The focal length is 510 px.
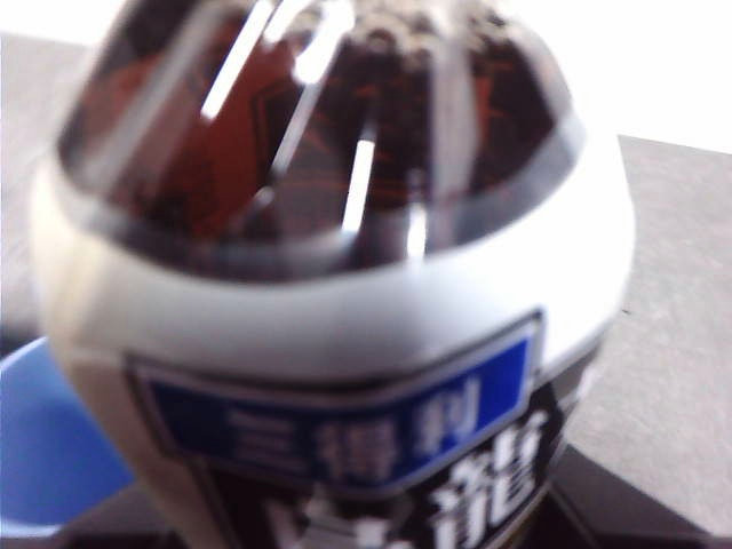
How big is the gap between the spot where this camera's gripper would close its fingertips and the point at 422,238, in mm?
49

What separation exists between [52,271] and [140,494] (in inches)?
1.80

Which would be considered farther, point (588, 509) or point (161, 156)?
point (161, 156)

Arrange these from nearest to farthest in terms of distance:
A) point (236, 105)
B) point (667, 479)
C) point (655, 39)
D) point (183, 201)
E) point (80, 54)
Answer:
point (183, 201) → point (236, 105) → point (667, 479) → point (655, 39) → point (80, 54)

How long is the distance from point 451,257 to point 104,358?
4.09 inches

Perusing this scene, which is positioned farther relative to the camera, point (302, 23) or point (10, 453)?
point (10, 453)

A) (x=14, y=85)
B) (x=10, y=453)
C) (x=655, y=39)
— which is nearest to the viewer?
(x=10, y=453)

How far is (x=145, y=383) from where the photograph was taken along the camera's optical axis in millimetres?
64

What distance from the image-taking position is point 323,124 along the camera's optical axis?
13.3 cm

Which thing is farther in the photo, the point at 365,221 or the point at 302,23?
the point at 302,23

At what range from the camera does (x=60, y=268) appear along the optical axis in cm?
9.4

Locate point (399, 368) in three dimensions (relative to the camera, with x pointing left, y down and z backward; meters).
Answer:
(-0.003, 0.012, -0.064)

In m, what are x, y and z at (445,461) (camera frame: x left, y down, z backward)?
(-0.008, 0.021, -0.059)

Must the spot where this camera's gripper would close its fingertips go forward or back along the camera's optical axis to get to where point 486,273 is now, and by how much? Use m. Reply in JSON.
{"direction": "forward", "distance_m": 0.046}

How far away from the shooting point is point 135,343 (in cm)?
6.9

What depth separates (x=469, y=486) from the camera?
72 mm

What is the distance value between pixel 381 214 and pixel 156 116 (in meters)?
0.07

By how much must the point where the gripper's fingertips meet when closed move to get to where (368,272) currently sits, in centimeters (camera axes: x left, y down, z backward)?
(0.2, -3.0, 3.6)

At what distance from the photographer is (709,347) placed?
371 millimetres

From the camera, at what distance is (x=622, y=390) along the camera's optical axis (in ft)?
1.11

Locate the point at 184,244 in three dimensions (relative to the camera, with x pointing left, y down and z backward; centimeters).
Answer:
(3.4, -0.5, -9.2)

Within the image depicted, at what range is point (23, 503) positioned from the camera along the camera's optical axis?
0.20 m

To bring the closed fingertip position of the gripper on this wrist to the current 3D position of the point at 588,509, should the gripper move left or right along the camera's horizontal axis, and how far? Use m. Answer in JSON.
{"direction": "right", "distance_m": 0.028}

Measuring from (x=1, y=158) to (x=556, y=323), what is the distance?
1.652ft

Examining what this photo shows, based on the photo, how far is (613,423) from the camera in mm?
319

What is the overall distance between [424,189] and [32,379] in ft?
0.54

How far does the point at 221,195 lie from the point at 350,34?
0.272ft
